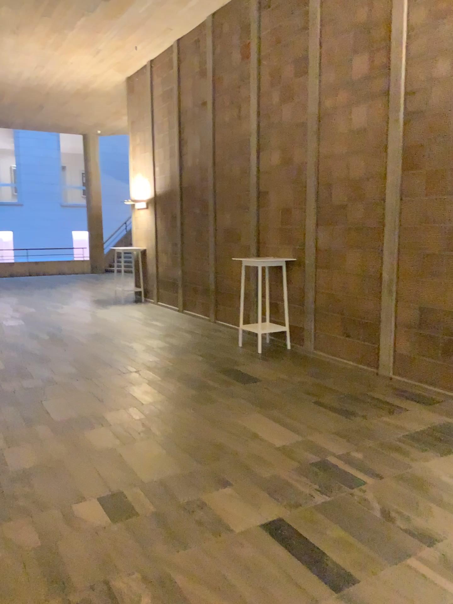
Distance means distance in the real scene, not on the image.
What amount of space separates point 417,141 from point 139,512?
12.8ft

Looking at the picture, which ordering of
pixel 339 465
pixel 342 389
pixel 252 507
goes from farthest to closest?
pixel 342 389, pixel 339 465, pixel 252 507

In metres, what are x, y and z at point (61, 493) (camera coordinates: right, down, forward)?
(-0.96, 1.16, 2.93)

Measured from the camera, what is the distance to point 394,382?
4934 millimetres

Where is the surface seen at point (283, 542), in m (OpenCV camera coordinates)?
(0.29, 1.23, 2.48)

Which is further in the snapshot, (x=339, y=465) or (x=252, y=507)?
(x=339, y=465)

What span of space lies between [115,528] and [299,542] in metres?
0.94

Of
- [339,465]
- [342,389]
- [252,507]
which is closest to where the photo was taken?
[252,507]

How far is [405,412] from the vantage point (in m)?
4.19

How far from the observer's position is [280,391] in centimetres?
472

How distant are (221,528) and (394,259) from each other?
128 inches

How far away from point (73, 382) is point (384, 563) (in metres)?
3.45

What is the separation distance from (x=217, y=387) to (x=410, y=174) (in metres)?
2.72

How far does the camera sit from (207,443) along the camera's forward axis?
3.60m

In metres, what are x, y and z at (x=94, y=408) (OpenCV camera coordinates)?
(-1.12, 0.97, 4.28)

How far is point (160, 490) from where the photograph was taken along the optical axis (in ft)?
9.69

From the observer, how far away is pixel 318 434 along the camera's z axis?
3768mm

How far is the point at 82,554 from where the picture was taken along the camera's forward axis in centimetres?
238

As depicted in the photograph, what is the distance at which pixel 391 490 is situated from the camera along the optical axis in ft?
9.69

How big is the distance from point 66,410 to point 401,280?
10.9 ft

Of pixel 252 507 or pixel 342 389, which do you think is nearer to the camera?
pixel 252 507

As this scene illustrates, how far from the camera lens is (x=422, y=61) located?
456cm
